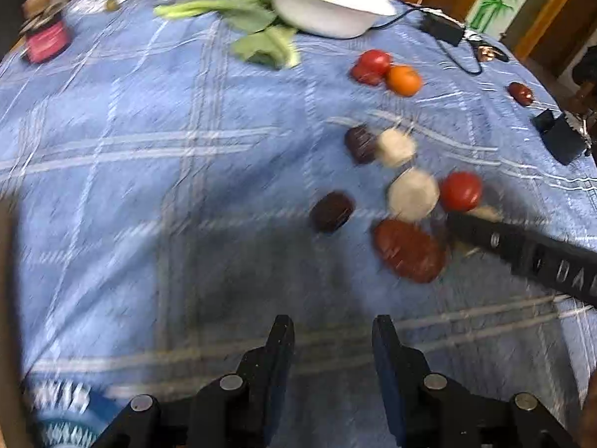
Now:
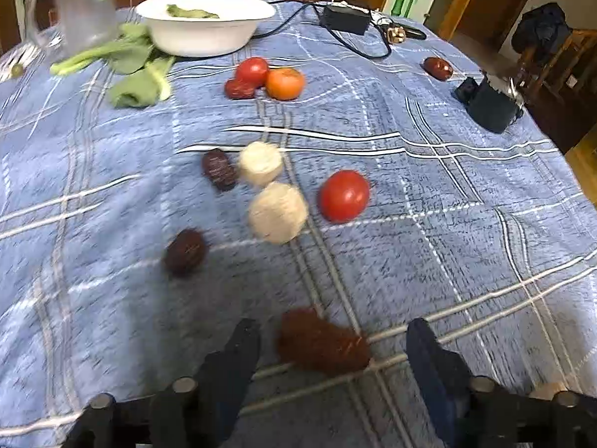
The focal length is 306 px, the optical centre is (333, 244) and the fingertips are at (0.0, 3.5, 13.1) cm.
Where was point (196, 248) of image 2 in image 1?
[346, 209]
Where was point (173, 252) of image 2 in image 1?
[324, 209]
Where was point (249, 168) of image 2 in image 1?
[389, 150]
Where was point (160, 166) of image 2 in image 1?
[310, 129]
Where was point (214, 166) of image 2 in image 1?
[362, 141]
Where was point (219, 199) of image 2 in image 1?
[357, 170]
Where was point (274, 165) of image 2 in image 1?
[409, 152]
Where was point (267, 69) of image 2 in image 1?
[389, 64]
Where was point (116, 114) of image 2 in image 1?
[248, 68]
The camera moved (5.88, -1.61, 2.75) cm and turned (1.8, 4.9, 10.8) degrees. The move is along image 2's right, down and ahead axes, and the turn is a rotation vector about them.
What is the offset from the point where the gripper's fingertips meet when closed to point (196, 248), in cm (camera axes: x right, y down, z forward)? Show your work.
Match in image 1: (346, 209)
Lens distortion: too large to triangulate
Estimated depth ≈ 14.2 cm
Right of the camera ≈ -6.9 cm
Down from the camera ≈ 0.2 cm
From the fingertips = (right, down, depth) - fingertips = (-6.9, 0.2, 14.2) - (0.0, 3.5, 13.1) = (-6.9, -3.3, 1.1) cm
Would closing now pinch that exact spot? no
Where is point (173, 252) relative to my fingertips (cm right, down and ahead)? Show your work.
Match in image 1: (324, 209)
Lens distortion: too large to triangulate
Estimated depth ≈ 13.9 cm
Right of the camera ≈ -8.1 cm
Down from the camera ≈ 0.4 cm
From the fingertips = (right, down, depth) - fingertips = (-8.1, 0.4, 13.9) - (0.0, 3.5, 13.1) = (-8.1, -3.1, 0.8) cm
Would closing now pinch that exact spot? no
